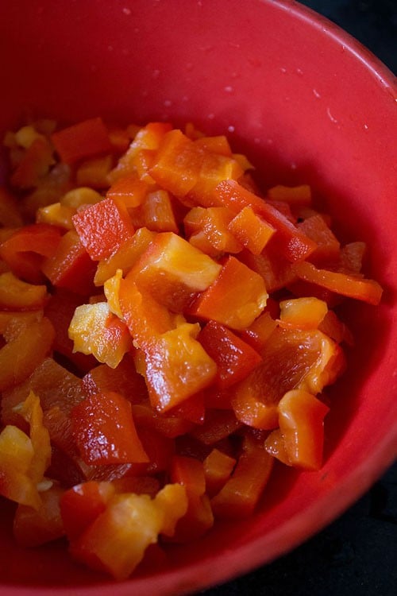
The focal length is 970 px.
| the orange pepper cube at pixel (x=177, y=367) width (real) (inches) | 0.7 |
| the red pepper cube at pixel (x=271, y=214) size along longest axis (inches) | 1.1 |
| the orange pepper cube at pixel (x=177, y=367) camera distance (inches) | 8.7 |
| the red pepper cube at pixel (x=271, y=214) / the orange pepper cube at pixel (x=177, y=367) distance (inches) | 1.9 |
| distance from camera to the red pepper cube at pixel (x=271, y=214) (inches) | 9.5 |
